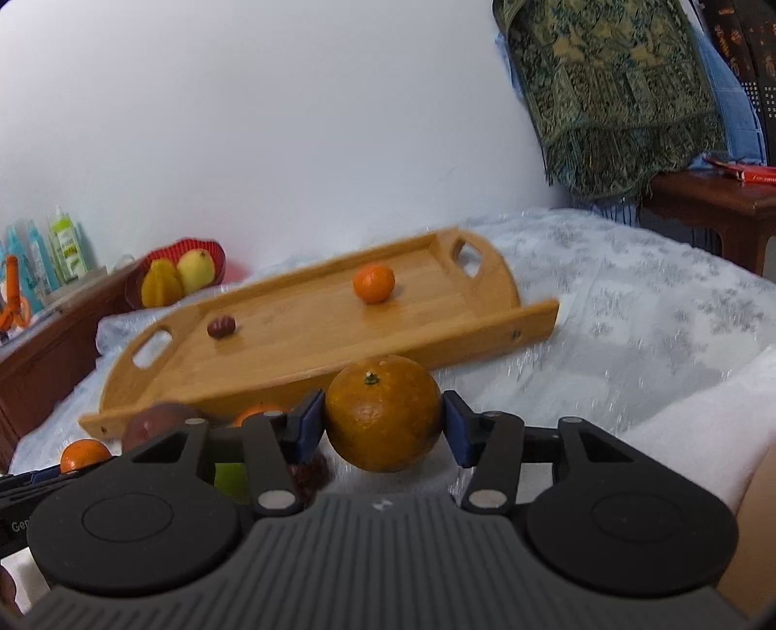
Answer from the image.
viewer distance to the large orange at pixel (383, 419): 11.0 centimeters
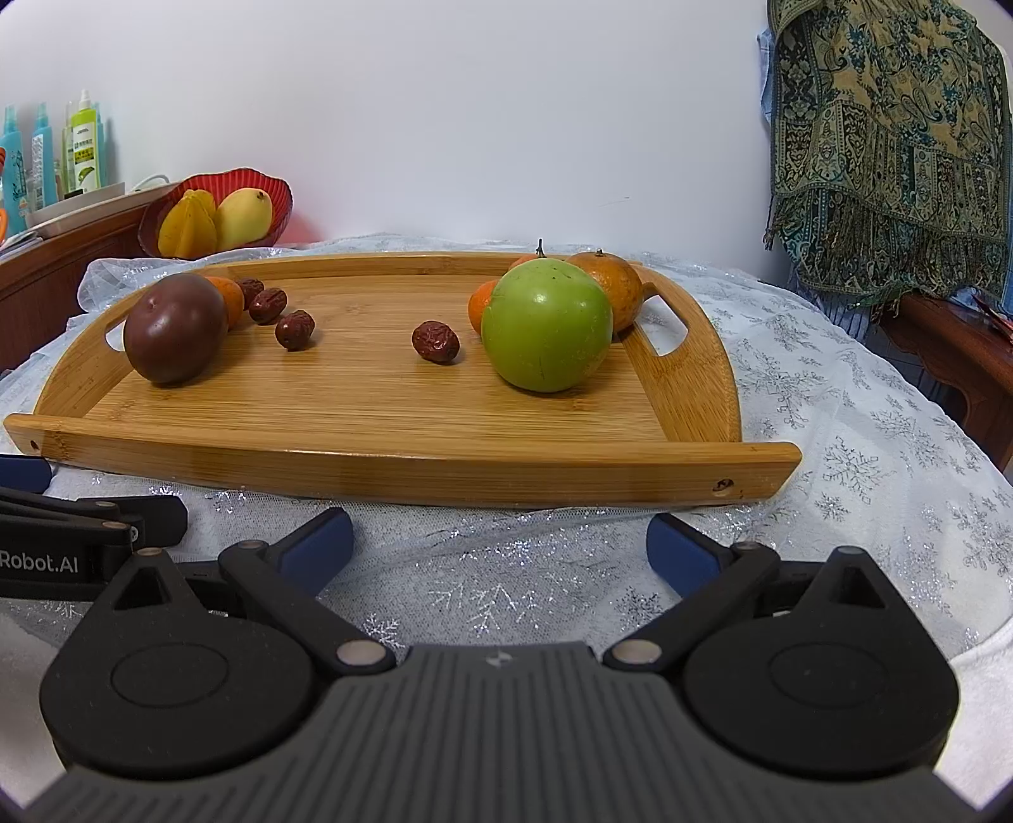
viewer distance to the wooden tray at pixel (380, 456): 14.6 centimeters
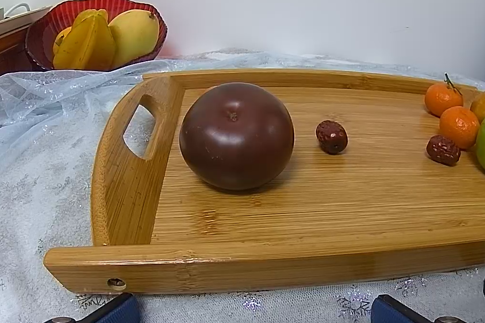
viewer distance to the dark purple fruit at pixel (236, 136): 18.0 centimeters
